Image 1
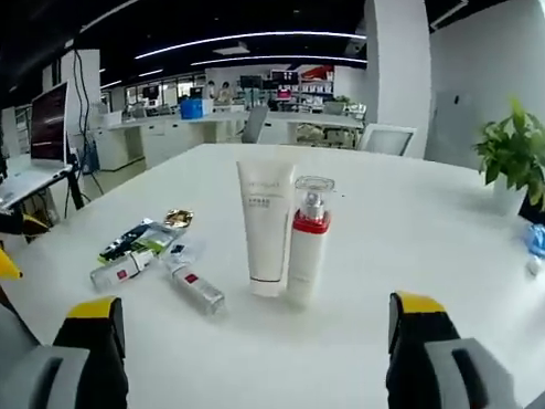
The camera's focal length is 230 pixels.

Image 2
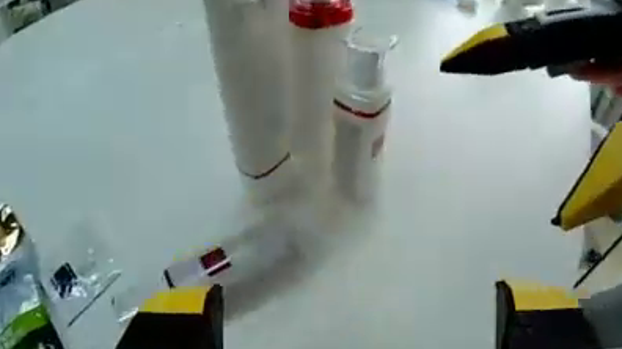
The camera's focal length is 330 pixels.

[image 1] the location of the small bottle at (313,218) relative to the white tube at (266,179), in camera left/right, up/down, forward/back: 1.9 inches to the right, 1.5 inches down and 0.2 inches back
